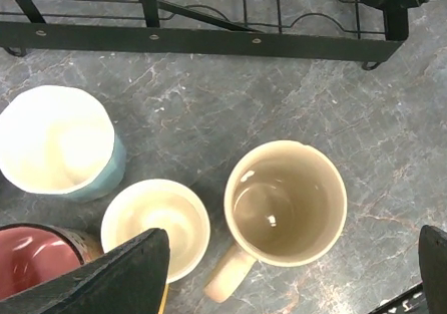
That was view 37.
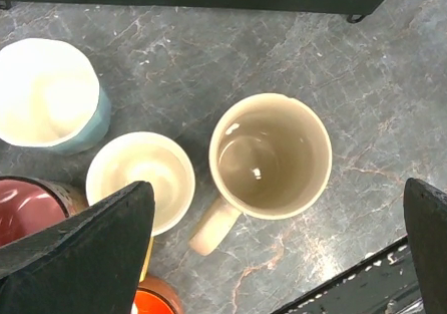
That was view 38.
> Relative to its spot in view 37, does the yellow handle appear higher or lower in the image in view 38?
higher
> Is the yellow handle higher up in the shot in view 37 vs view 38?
no
